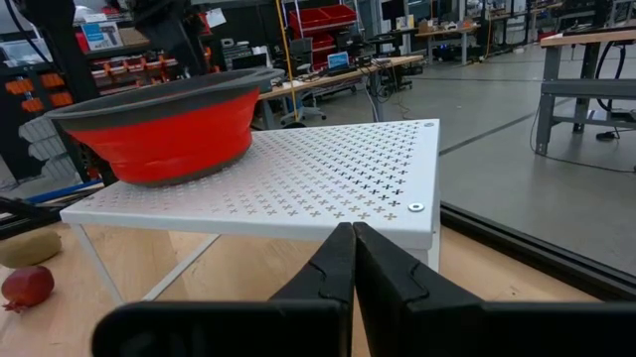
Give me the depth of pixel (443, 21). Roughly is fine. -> 18 ft
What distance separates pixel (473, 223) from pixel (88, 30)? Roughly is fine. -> 7 ft
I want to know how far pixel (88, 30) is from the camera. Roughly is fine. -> 6 ft
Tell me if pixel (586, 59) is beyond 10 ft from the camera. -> no
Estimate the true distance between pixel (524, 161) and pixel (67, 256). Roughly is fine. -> 9 ft
